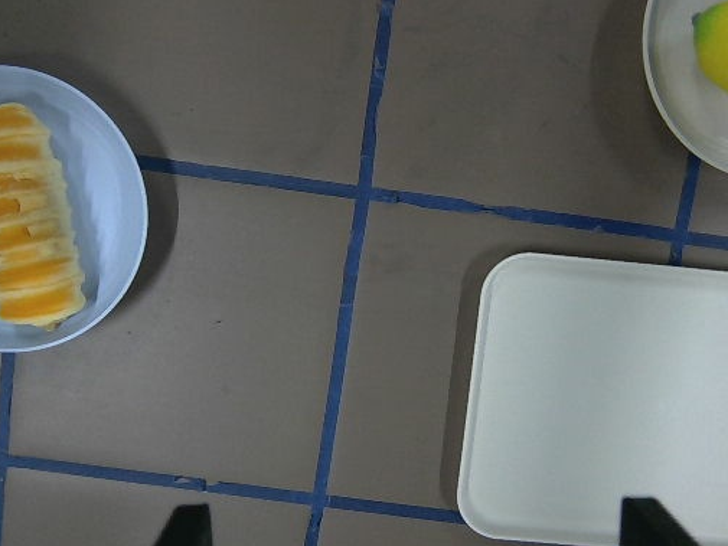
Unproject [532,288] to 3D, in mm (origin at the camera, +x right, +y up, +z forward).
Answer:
(126, -12, 497)

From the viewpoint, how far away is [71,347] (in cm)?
50.4

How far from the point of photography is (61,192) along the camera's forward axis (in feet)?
1.540

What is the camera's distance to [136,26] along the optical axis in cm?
47.5

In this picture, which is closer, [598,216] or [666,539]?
[666,539]

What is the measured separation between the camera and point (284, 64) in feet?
1.569

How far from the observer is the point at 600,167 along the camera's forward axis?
48.8 cm

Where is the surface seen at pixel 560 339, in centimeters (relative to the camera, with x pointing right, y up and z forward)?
(14.8, -5.0, 50.2)

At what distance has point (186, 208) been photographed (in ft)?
1.611

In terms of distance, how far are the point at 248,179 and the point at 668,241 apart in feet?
1.032

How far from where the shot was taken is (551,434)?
1.677 feet

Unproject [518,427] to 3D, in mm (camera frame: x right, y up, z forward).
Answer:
(118, -118, 510)

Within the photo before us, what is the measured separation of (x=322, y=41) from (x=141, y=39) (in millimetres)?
129

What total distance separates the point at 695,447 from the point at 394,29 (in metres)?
0.390

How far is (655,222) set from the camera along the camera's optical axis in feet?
1.619

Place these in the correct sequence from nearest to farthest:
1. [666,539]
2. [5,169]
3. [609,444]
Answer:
1. [666,539]
2. [5,169]
3. [609,444]

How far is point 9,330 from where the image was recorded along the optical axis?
49.3 cm

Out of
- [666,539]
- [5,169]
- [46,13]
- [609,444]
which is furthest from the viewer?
[609,444]

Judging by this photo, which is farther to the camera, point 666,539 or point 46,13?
point 46,13

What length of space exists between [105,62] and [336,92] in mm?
167

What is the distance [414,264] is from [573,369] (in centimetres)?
14.5

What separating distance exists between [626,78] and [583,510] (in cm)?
33.0
